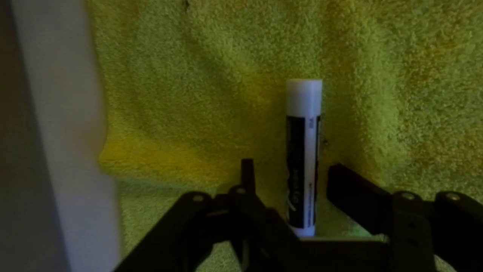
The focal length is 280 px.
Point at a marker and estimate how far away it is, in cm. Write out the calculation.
Pixel: (303, 158)
Edge pixels: (286, 157), (317, 158)
Size in the image = √((317 − 286)² + (158 − 157)²) = 31 px
True size ≈ 1.6 cm
Distance = focal length × true size ÷ size in the image = 280 × 1.6 ÷ 31 = 14.5 cm
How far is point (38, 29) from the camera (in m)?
0.201
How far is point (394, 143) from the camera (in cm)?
14.0
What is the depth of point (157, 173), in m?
0.190
